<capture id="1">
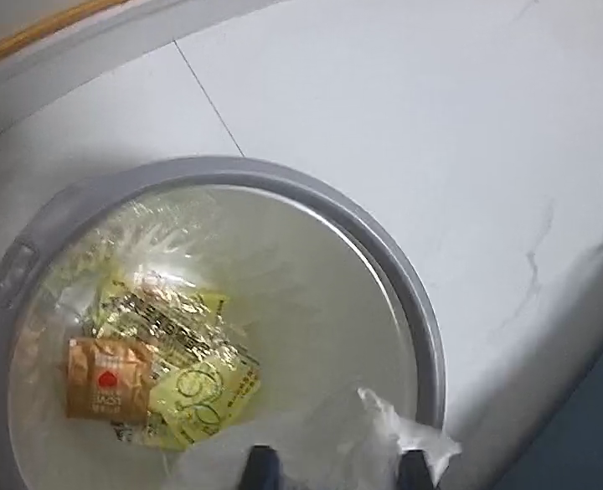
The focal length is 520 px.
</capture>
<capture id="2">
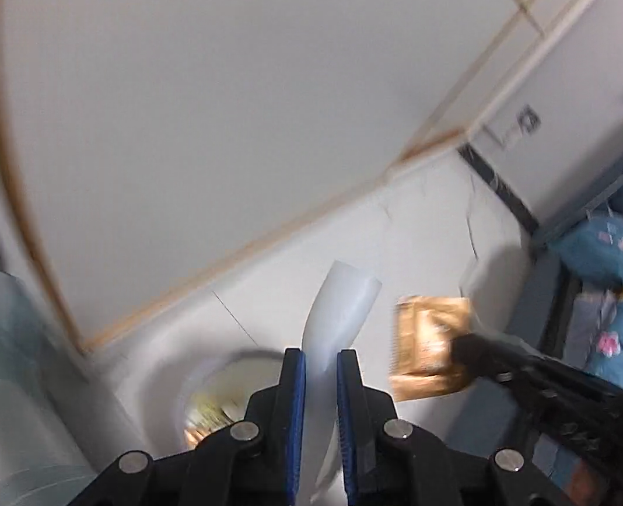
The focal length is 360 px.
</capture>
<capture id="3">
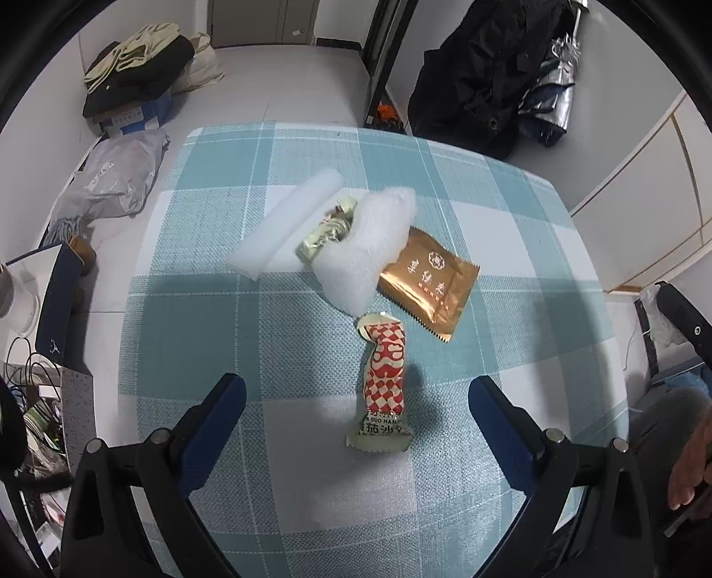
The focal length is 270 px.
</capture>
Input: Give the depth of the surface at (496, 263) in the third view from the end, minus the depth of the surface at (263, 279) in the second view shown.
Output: -6.1 inches
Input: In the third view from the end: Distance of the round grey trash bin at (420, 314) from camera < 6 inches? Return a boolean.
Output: False
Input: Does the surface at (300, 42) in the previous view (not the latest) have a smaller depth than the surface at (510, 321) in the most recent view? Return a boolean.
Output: False
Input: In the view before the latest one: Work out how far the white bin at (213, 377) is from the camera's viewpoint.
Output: 14.7 inches
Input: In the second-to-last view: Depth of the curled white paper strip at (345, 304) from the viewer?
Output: 4.7 inches
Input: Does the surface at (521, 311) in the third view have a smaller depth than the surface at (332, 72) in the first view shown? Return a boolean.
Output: True
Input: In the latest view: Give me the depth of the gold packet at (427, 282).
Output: 5.5 inches
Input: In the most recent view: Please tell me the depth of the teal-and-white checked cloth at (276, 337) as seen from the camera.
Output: 4.6 inches
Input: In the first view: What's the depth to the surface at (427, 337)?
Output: 10.6 inches
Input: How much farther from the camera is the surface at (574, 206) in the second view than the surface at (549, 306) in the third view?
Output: 31.8 inches
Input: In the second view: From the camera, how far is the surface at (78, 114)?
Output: 5.9 inches
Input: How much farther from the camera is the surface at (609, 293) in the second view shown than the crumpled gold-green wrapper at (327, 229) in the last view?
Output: 13.7 inches
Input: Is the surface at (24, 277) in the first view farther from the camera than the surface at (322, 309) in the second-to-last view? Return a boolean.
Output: True
